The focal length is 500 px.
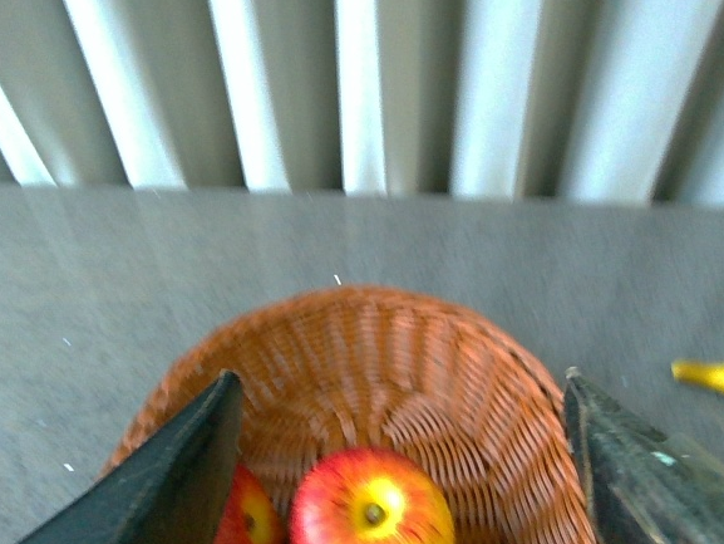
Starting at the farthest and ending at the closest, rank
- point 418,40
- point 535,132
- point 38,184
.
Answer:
point 38,184
point 535,132
point 418,40

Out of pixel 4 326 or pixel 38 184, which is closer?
pixel 4 326

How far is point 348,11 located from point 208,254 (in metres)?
0.260

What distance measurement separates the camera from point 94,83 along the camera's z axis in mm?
533

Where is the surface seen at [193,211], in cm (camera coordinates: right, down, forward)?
(-19.0, -6.8, 56.4)

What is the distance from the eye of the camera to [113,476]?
0.069m

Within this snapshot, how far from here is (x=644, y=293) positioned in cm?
43.6

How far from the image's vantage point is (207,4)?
20.29 inches

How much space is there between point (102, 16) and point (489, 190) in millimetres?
428

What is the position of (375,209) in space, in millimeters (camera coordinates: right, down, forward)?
(15, -69, 556)

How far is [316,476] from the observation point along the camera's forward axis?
0.710 ft

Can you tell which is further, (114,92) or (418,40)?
(114,92)

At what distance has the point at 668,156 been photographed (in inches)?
22.24

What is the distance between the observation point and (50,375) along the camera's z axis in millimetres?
373

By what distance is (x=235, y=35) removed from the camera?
1.575ft

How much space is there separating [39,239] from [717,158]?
72.4 centimetres

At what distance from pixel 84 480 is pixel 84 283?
8.62 inches

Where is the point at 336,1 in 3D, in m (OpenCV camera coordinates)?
(-0.023, -0.242, 0.453)

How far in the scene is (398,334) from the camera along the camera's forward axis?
1.081 feet

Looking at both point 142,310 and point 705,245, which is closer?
point 142,310

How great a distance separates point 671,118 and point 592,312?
0.708 ft

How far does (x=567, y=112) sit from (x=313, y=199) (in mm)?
288

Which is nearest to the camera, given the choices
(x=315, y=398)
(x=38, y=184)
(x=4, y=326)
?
(x=315, y=398)
